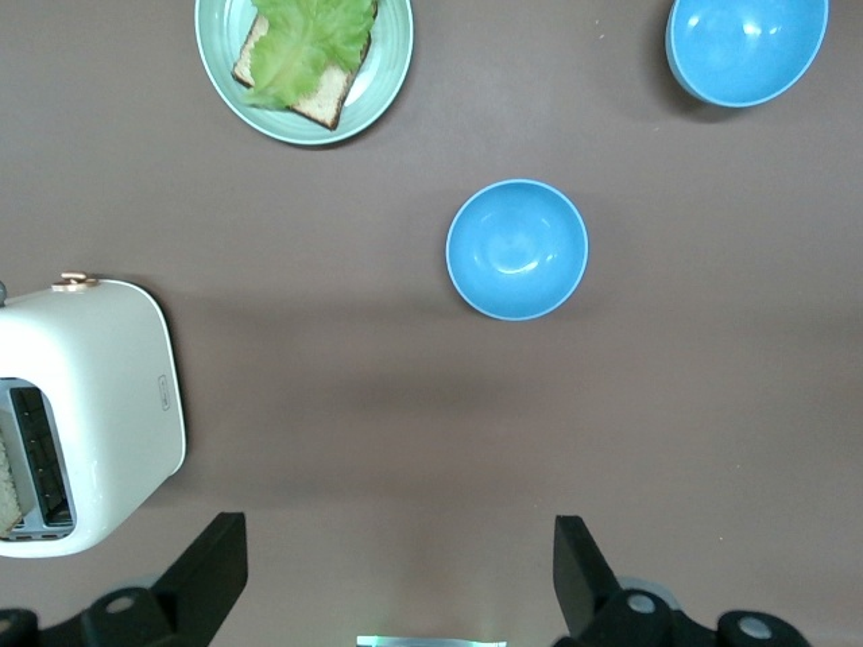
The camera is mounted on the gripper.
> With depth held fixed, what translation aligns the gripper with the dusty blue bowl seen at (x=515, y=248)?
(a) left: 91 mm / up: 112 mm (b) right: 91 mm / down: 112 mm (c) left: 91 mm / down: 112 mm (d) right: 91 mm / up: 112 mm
d
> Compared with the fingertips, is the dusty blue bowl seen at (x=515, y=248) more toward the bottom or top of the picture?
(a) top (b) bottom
a
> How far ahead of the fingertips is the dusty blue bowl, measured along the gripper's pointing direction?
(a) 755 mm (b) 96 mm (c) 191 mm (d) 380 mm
d
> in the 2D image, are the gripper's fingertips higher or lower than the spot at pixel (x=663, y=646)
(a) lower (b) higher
b
